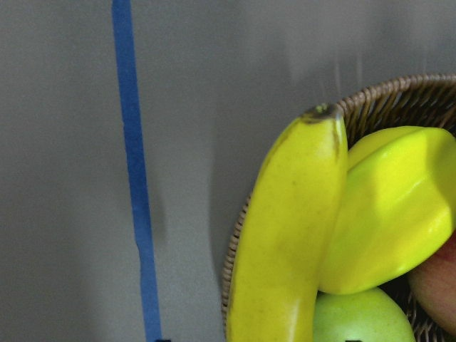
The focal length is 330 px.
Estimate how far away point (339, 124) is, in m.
0.127
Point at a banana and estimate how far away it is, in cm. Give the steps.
Position in the image: (290, 219)
Edge pixels: (246, 216), (331, 234)
Size in pixels = √((331 − 246)² + (234 − 216)²) = 87 px
True size ≈ 3.5 cm
Depth = focal length × true size / size in pixels = 330 × 3.5 / 87 = 13.3 cm
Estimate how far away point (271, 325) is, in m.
0.136
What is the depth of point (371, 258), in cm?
15.0
